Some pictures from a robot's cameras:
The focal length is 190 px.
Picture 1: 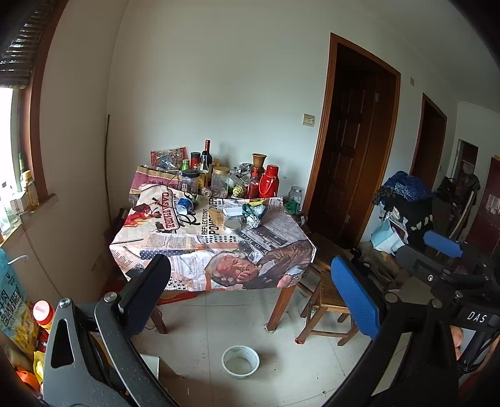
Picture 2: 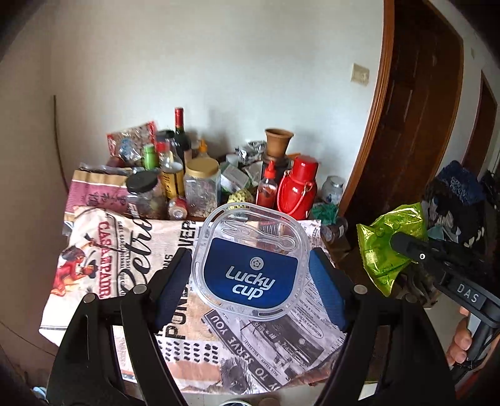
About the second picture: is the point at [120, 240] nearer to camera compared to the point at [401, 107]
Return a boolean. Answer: True
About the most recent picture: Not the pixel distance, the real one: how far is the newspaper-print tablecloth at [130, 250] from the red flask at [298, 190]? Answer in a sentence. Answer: In the real scene, the newspaper-print tablecloth at [130, 250] and the red flask at [298, 190] are separated by 18.4 inches, point to point.
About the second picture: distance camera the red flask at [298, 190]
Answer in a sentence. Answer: The range from the camera to the red flask at [298, 190] is 19.1 inches.
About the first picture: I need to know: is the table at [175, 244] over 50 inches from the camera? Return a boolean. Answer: False
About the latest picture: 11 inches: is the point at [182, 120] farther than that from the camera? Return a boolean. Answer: True
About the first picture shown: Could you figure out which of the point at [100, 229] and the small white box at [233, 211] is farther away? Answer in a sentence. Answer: Of the point at [100, 229] and the small white box at [233, 211], the more distant from the viewpoint is the point at [100, 229].
